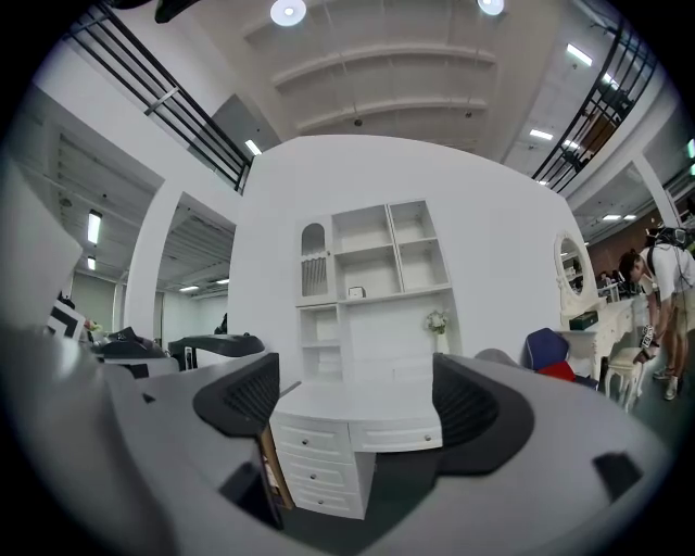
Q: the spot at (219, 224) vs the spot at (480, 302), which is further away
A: the spot at (219, 224)
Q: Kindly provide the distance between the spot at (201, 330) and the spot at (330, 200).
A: 4.57 m
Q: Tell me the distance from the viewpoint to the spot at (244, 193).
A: 1.86 m
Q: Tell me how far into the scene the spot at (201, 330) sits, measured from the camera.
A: 3.24 m
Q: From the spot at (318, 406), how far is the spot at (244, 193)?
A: 2.48 m
